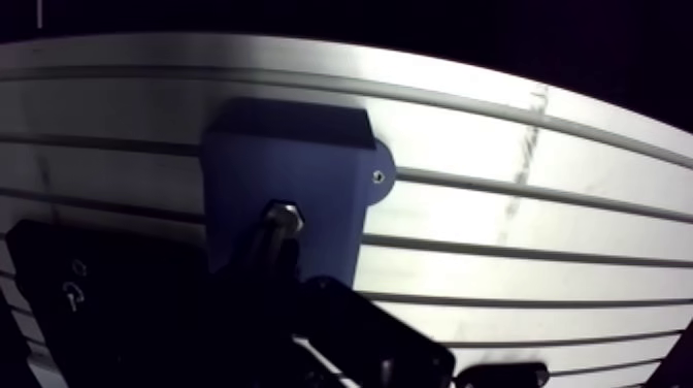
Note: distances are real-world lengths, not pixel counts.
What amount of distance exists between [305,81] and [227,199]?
88 millimetres

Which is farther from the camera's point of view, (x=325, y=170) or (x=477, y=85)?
(x=477, y=85)

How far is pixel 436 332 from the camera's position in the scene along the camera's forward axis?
310mm

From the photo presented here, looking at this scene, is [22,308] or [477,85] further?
[22,308]

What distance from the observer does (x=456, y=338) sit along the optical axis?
314mm

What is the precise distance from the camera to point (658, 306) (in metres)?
0.312

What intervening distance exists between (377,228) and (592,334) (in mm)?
260

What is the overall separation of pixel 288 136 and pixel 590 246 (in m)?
0.253

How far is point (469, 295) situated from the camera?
29.1cm

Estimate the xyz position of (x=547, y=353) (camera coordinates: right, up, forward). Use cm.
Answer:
(20.1, -14.6, 33.1)

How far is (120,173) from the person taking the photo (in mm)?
242

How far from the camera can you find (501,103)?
8.72 inches

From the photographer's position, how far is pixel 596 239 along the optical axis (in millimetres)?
268

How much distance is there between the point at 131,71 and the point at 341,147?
15.4 centimetres

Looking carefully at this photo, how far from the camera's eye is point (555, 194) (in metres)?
0.254

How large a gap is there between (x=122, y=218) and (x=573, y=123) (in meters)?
0.326

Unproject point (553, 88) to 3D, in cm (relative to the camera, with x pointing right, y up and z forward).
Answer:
(13.2, 7.3, 21.5)

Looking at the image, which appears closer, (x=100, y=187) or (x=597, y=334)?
(x=100, y=187)

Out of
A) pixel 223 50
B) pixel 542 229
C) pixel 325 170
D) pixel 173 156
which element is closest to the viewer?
pixel 325 170

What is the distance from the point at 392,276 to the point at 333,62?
15.3cm

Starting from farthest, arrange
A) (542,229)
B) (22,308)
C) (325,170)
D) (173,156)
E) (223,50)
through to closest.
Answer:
(22,308) → (542,229) → (173,156) → (223,50) → (325,170)

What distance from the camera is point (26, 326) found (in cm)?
32.5

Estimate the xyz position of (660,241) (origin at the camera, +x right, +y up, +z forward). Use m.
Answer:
(0.288, -0.034, 0.271)
